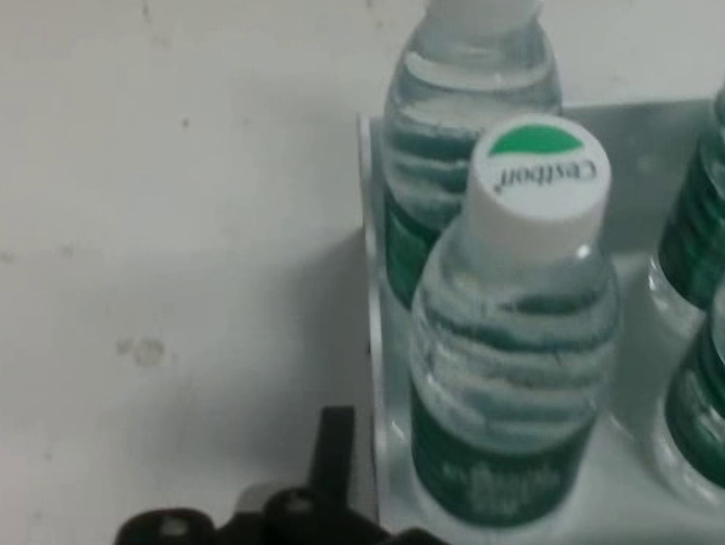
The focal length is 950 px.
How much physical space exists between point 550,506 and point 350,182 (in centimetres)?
20.3

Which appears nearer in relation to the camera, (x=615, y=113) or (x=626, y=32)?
(x=615, y=113)

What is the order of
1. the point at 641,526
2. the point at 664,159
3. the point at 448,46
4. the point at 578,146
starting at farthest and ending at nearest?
the point at 664,159 > the point at 641,526 > the point at 448,46 > the point at 578,146

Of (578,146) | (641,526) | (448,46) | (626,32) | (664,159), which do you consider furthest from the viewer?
(626,32)

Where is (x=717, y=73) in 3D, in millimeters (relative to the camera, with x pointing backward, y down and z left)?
(-490, -104, -185)

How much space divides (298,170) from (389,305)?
118 mm

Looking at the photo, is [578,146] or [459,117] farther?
[459,117]

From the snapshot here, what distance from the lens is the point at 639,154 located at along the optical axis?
15.80 inches

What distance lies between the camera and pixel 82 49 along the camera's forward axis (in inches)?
20.19

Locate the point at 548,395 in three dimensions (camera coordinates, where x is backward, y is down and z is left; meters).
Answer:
(-0.252, 0.033, -0.050)

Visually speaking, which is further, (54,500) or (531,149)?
(54,500)

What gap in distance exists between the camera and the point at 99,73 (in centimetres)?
50.3

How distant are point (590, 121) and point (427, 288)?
0.163 meters

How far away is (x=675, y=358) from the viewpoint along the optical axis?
1.306 ft

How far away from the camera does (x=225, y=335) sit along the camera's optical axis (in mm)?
414

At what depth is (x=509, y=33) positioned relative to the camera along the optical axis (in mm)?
267

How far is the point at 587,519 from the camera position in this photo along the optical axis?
0.363m

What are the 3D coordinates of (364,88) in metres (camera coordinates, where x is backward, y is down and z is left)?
(-0.492, -0.096, -0.001)

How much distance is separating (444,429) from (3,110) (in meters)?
0.321

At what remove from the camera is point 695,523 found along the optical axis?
0.359 metres

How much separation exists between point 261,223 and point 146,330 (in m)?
0.073

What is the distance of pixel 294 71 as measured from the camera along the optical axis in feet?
1.640

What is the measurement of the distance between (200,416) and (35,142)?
0.581 ft
